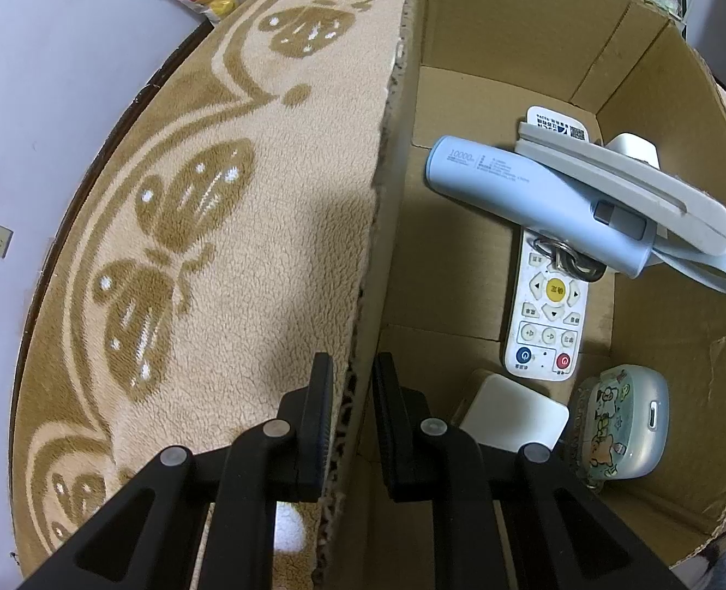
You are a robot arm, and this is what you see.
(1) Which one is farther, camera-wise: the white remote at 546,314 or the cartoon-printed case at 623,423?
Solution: the white remote
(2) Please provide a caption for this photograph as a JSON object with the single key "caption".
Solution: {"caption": "A robotic gripper above the edge of a cardboard box containing assorted small items"}
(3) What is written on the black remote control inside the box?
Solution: The remote control is white, not black.
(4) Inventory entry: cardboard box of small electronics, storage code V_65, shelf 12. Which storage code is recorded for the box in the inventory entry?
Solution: The recorded storage code is V_65.
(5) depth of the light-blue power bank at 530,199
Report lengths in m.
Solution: approx. 0.119 m
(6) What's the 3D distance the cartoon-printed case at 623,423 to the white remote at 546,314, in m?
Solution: approx. 0.064 m
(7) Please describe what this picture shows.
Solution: A pair of dark gripper jaws straddles the edge of an open cardboard box that holds several small household items, beside a tan patterned fabric surface.
